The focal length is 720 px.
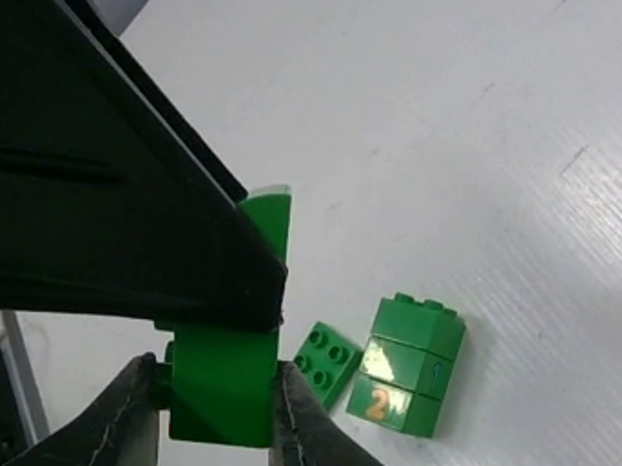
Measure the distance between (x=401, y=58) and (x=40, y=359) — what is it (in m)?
0.347

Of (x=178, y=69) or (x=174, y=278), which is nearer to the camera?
(x=174, y=278)

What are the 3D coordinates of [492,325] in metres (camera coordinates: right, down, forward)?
(0.085, 0.044, 0.344)

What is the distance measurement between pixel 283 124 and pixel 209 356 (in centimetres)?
34.8

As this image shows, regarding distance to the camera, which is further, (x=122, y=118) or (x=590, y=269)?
(x=590, y=269)

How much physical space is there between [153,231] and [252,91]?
38.1 cm

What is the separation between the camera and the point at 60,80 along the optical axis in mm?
111

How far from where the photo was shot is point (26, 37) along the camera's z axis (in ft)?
0.355

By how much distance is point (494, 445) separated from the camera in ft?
1.068

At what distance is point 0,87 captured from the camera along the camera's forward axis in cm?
10.9

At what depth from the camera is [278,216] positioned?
13.2 centimetres

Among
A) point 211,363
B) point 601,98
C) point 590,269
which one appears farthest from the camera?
point 601,98

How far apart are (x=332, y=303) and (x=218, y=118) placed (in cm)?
17.3

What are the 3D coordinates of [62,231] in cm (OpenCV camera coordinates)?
(-4.1, 0.0, 11.4)

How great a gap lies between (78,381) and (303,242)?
209 millimetres

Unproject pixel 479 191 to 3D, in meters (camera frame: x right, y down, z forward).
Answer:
(0.083, -0.020, 0.369)

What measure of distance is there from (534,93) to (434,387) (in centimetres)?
15.3

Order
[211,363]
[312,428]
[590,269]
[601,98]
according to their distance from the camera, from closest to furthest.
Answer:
[312,428]
[211,363]
[590,269]
[601,98]

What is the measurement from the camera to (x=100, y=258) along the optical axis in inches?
4.58

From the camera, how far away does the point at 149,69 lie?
561mm

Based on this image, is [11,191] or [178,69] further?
[178,69]

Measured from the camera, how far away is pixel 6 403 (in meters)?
0.524

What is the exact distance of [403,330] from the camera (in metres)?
0.334
